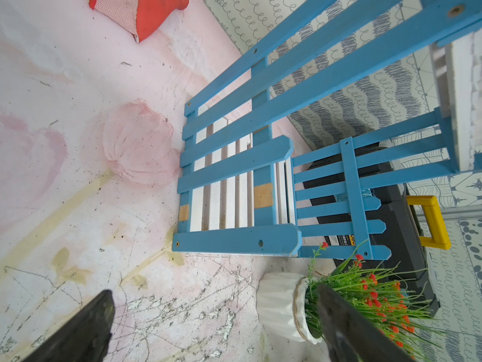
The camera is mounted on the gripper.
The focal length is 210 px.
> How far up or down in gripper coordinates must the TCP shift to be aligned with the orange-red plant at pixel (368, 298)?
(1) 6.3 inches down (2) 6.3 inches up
(1) 6.3 inches down
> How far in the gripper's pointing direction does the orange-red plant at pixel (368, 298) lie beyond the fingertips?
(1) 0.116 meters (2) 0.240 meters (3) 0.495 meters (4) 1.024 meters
(1) 0.116 meters
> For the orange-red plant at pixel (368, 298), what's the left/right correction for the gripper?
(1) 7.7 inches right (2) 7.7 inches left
(1) 7.7 inches right
